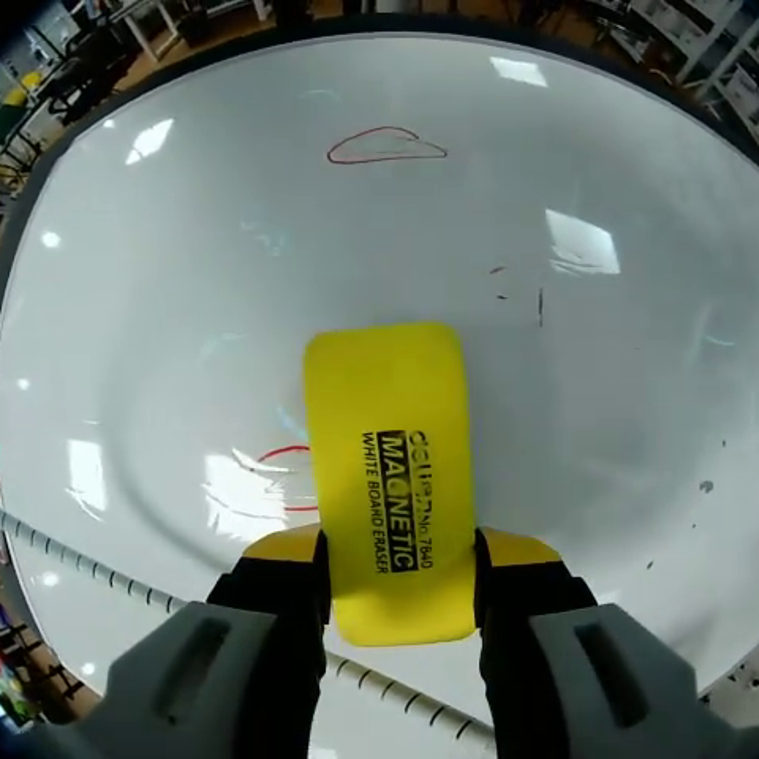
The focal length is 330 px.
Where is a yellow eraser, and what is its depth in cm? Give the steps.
Location: (385, 386)
Edges: (319, 491), (470, 479)
Span in pixels = √((470 − 319)² + (491 − 479)²) = 151 px
True span ≈ 4.5 cm
Depth = focal length × true span / span in pixels = 330 × 4.5 / 151 = 9.8 cm
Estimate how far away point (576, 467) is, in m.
0.123
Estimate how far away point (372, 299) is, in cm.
12.8
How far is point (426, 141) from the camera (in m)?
0.135
